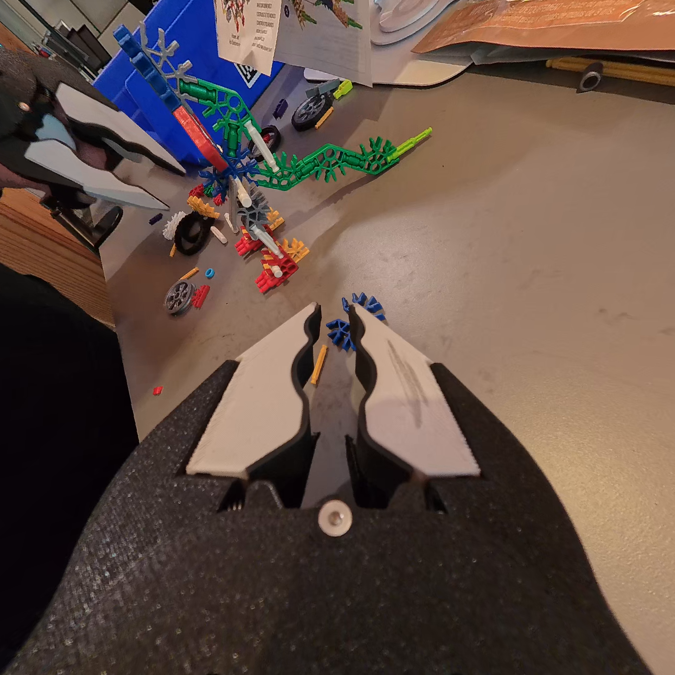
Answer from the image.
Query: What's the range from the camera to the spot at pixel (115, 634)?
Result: approx. 39 millimeters
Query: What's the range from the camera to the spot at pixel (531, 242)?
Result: approx. 150 millimeters
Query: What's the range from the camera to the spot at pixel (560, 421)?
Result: approx. 118 millimeters
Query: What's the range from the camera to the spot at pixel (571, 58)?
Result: approx. 172 millimeters
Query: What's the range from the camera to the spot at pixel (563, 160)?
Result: approx. 159 millimeters
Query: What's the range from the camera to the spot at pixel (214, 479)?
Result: approx. 62 millimeters
